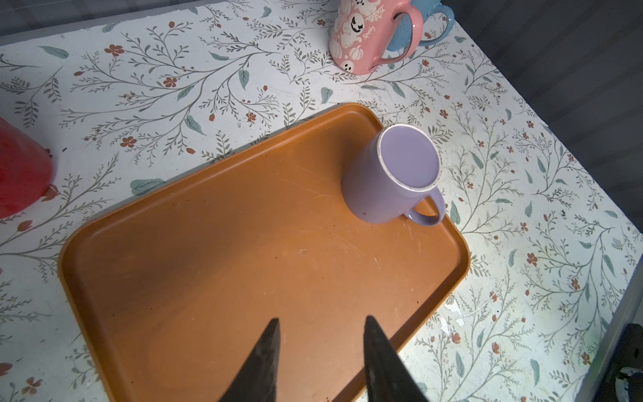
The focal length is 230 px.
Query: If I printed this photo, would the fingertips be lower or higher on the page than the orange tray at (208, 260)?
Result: Lower.
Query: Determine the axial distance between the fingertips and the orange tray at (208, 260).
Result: 4.8 inches.
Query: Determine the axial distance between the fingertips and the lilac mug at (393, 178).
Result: 5.3 inches.
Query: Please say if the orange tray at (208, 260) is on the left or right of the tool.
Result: Left.
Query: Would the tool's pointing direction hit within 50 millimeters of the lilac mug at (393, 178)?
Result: Nope.
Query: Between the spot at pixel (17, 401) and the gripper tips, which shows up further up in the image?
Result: The gripper tips.
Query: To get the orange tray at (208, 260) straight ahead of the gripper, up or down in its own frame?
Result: Down.
